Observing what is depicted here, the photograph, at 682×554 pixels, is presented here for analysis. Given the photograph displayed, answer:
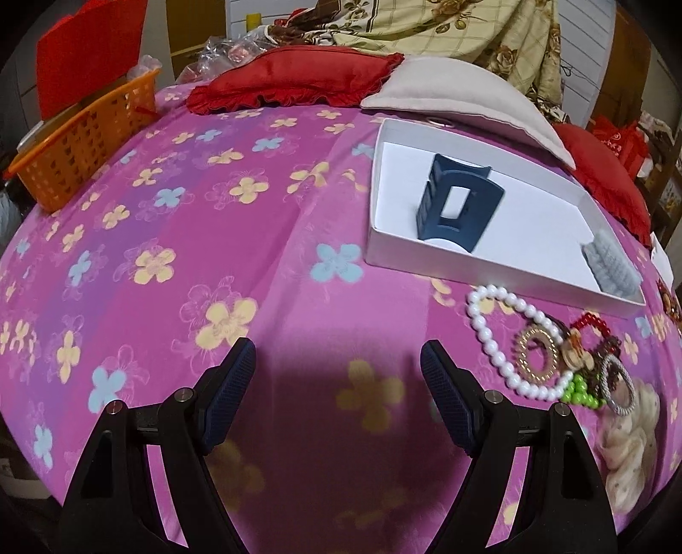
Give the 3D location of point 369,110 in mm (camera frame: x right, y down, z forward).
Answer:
(52, -274, 363)

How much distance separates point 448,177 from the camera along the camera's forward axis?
147 mm

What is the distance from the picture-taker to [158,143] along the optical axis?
301 millimetres

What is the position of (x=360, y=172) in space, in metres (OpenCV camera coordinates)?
(0.023, -0.104, 0.241)

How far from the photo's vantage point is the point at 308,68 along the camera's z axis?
14.00 inches

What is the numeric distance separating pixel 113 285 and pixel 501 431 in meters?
0.255

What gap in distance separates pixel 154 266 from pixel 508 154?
41.1cm

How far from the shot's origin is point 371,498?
9.6 cm

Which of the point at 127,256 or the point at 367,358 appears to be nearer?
the point at 367,358

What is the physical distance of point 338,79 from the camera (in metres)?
0.364

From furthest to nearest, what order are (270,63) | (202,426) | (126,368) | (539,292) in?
(270,63) > (539,292) > (126,368) > (202,426)

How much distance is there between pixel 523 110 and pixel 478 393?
19.79 inches

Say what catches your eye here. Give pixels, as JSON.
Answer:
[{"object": "pearl bracelet", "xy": [503, 337]}]

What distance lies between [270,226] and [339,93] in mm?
342

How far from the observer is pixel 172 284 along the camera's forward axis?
6.38 inches

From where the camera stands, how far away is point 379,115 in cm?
34.9

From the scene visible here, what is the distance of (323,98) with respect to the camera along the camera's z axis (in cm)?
37.4

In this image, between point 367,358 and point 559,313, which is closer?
point 367,358
